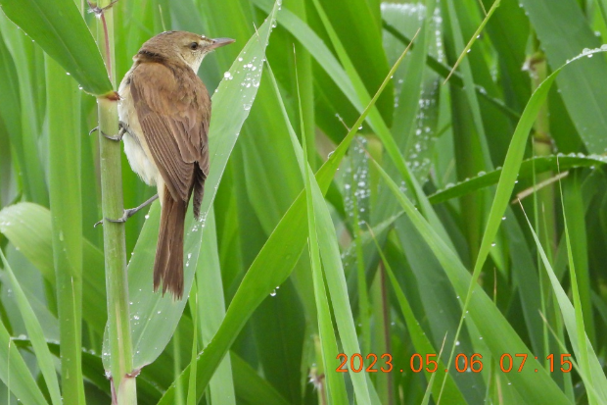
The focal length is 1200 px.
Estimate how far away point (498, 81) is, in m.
0.97
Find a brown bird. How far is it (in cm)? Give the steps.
Position in the image: (169, 136)
Edges: (169, 32), (175, 297)
Apparent size = √((175 - 169)² + (297 - 32)²) = 265 px
Physical size ≈ 17.5 cm
Distance from the camera = focal length × physical size / apparent size = 1200 × 17.5 / 265 = 79.2 cm
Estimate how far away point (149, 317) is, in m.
0.70
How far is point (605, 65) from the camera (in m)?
0.88
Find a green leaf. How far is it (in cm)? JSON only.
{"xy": [221, 147], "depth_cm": 74.9}
